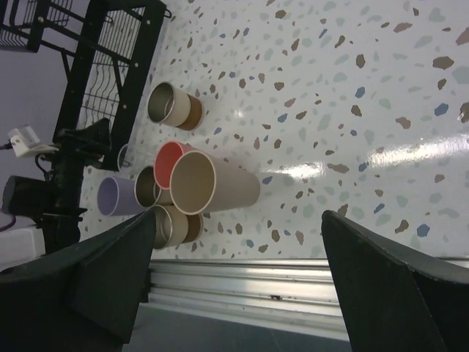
### If a tool sweeps the metal strip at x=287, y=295 rightward in the camera image, does the metal strip get closer to the red-pink cup at x=173, y=149?
no

### A scan reads the image's pixels row by row starting from the bottom. Which does it reach first, the tan cup at x=206, y=185 or the metal strip?
the metal strip

### If one person said the metal strip is left of the tan cup at x=206, y=185 and another said the tan cup at x=206, y=185 is left of the metal strip, which claim would be wrong, the second claim or the first claim?
the first claim

### Sorting the metal strip and the tan cup at x=206, y=185 by pixel row counted from the top, smallest first, which ends up first in the list: the metal strip or the tan cup at x=206, y=185?
the tan cup

### If this photo were mirrored horizontally, on which side of the gripper would the red-pink cup at x=173, y=149 appear, right or left?
right

